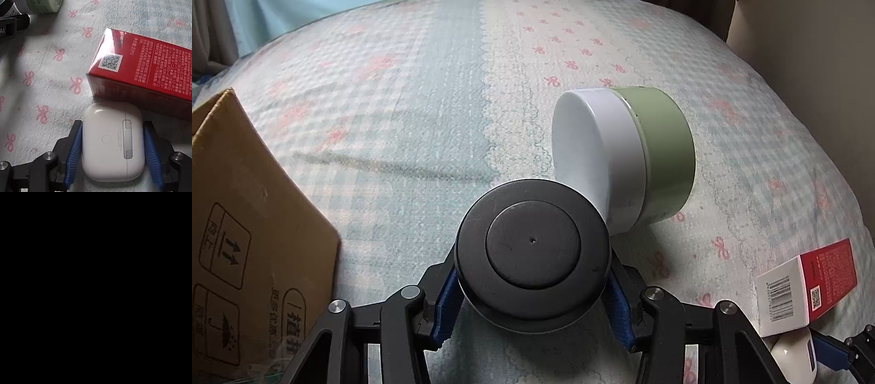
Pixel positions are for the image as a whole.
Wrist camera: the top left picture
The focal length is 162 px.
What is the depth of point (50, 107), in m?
0.128
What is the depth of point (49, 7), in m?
0.149
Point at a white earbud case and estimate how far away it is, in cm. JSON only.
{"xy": [112, 142], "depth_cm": 10.1}
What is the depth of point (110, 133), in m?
0.103
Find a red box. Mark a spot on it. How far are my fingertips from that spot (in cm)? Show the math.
Where the fingertips would meet: pixel (113, 129), depth ≈ 12.9 cm
Red box: pixel (164, 76), depth ≈ 10.2 cm
Forward = object depth - fingertip depth = 10.2 - 12.9 = -2.7 cm
Right of the fingertips ≈ 3.3 cm
Down from the fingertips ≈ -4.2 cm
Total distance = √(forward² + right² + down²) = √((-2.7)² + 3.3² + (-4.2)²) = 6.0 cm
